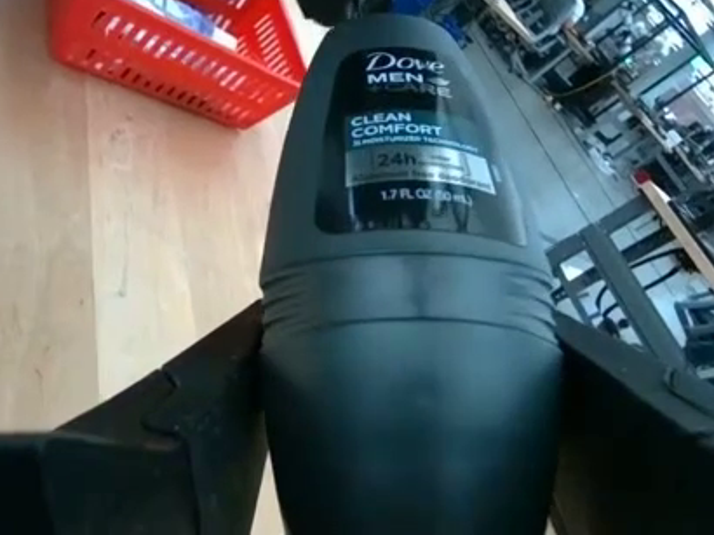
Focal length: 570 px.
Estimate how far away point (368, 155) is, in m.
0.085
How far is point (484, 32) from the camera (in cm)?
467.3
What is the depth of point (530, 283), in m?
0.081
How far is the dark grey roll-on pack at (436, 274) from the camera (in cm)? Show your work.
Actual span ≈ 4.4 cm
Edges: (260, 274), (549, 274)
Span in the image = 549 − 260 = 289 px
Distance from the camera = focal length × actual span / span in the image = 570 × 4.4 / 289 = 8.7 cm
